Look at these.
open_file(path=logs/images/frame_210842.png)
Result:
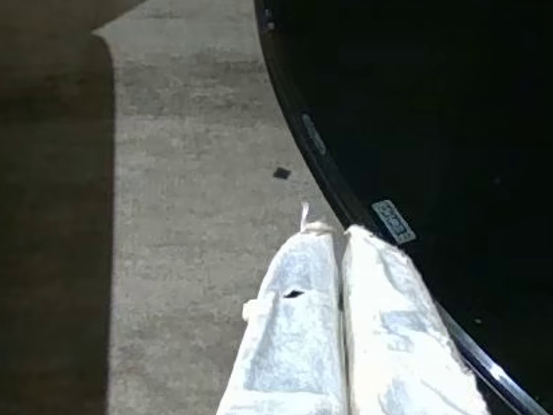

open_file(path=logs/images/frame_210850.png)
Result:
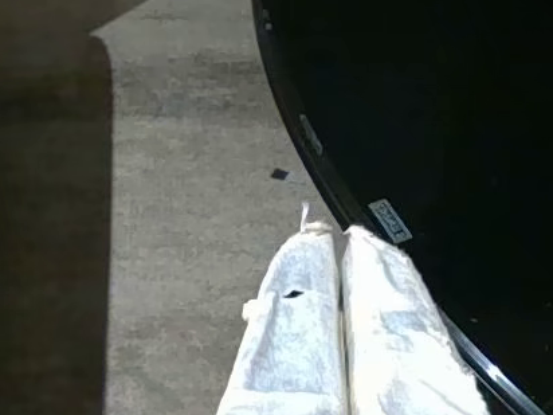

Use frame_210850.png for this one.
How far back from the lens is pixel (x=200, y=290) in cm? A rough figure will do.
90 centimetres
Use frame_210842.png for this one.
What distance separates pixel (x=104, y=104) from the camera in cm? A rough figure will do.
106 centimetres
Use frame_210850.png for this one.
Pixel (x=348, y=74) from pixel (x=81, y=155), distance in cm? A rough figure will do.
60 centimetres
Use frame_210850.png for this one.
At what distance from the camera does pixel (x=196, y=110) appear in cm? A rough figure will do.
107 centimetres
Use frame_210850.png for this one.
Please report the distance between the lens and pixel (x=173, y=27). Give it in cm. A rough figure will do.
117 centimetres
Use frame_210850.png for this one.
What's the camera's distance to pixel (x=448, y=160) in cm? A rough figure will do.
44 centimetres
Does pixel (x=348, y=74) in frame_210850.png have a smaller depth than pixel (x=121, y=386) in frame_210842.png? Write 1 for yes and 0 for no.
1
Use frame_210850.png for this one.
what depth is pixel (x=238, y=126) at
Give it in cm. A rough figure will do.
106 centimetres
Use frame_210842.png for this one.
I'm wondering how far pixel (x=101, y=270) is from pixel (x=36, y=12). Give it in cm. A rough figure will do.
44 centimetres
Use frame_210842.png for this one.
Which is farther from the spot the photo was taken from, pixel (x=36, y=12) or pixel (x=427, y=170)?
Pixel (x=36, y=12)
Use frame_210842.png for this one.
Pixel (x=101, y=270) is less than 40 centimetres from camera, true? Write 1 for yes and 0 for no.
0
